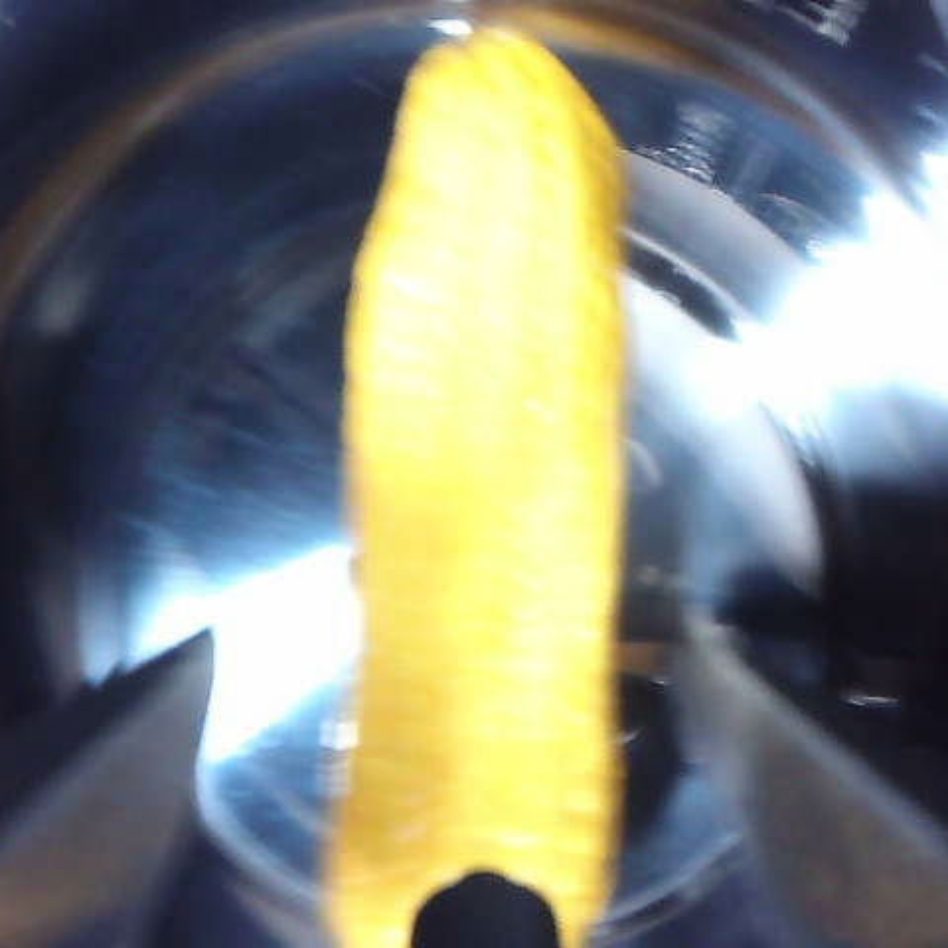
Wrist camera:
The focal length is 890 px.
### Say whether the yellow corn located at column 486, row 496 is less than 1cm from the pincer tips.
No

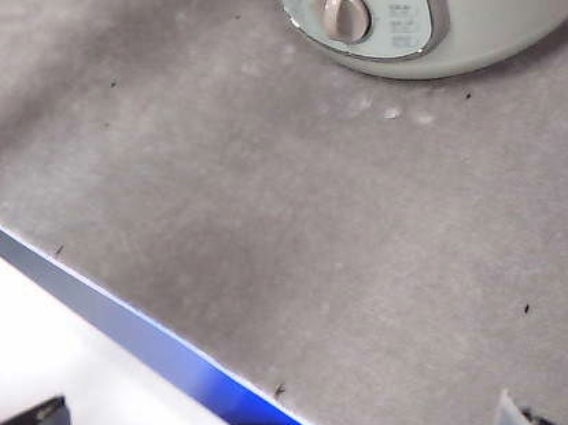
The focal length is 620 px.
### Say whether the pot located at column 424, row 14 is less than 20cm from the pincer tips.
No

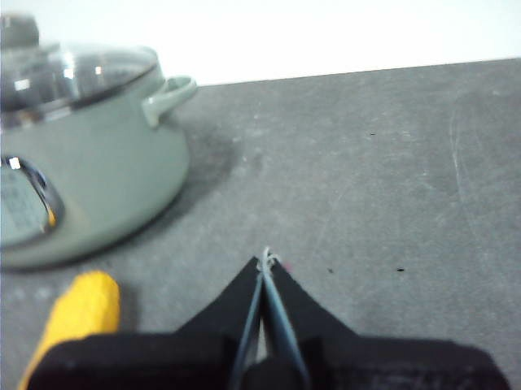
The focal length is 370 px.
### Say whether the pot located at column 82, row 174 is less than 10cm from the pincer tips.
No

